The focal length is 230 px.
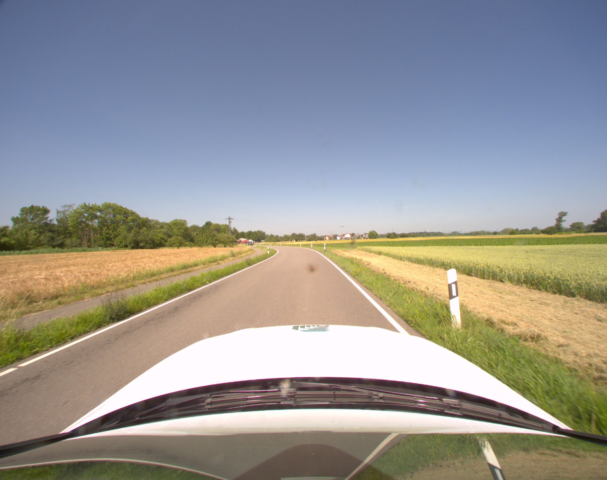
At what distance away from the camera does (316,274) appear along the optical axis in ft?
32.9

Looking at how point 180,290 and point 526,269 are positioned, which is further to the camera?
point 526,269

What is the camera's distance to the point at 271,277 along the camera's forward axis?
382 inches

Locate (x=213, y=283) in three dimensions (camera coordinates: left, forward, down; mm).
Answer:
(3874, 9306, 1822)

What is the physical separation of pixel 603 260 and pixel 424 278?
40.7 ft

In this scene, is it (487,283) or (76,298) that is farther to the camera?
(487,283)

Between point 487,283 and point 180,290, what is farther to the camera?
point 487,283

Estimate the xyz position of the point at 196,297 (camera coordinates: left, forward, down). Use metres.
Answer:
(3.34, 6.85, 1.75)

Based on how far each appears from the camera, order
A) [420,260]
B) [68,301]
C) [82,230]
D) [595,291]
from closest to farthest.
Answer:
[595,291], [68,301], [420,260], [82,230]

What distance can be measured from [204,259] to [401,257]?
1856cm

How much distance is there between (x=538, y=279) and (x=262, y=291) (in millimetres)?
10475

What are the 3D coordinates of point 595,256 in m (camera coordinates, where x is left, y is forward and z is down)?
(-19.68, 15.52, 1.23)

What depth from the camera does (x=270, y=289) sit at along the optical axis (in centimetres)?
718

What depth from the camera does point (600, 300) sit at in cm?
678

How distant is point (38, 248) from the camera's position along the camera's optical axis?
2490 inches

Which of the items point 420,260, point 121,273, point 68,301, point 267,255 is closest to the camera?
point 68,301

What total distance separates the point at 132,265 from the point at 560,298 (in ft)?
73.2

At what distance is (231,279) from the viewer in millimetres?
9959

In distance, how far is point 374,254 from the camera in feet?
98.7

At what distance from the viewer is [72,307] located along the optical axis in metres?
7.09

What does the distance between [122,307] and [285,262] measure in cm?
1162

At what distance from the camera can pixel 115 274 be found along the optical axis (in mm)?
11386

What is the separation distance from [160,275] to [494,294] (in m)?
16.0
